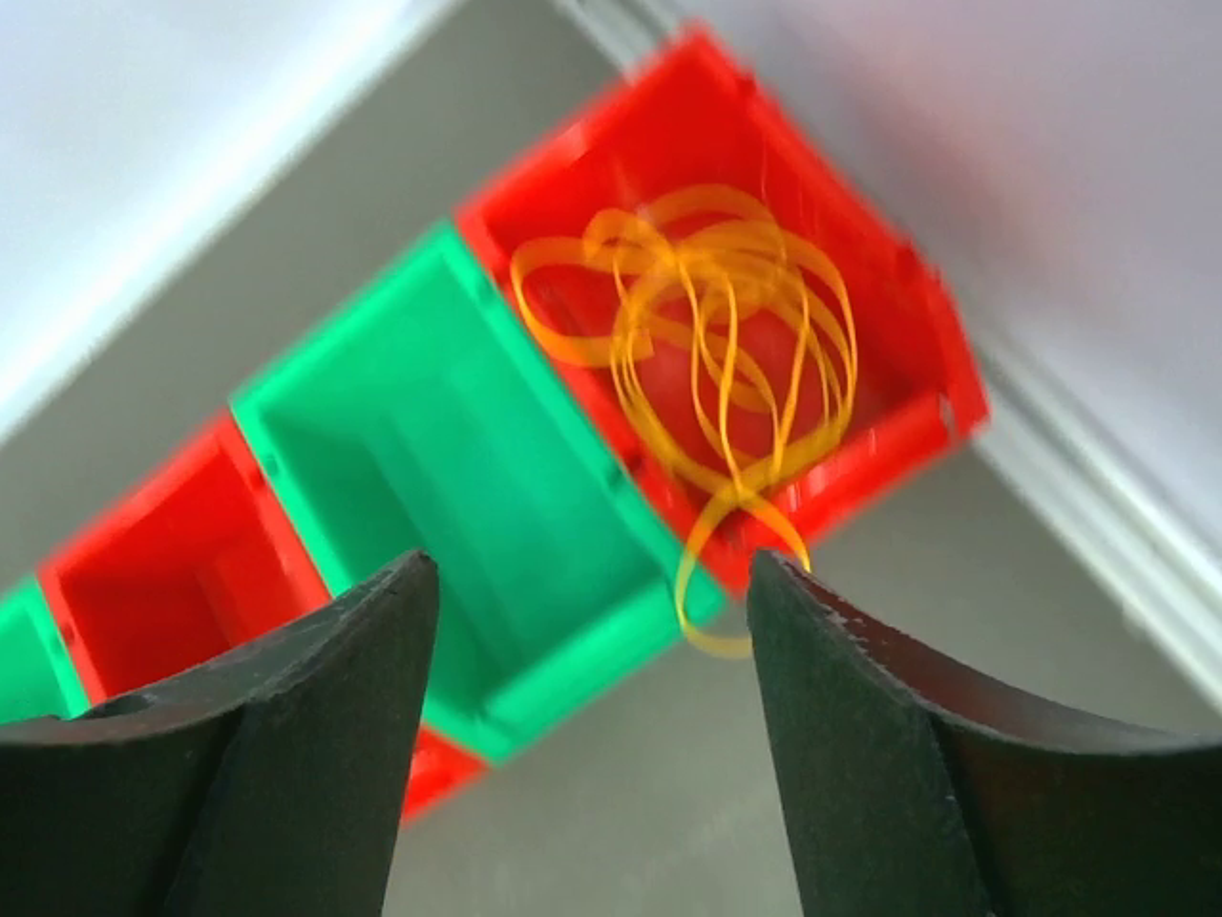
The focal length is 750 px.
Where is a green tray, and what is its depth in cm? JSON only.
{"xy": [417, 425], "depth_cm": 37.1}
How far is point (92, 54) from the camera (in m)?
0.352
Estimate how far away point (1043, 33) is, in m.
0.208
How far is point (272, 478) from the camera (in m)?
0.300
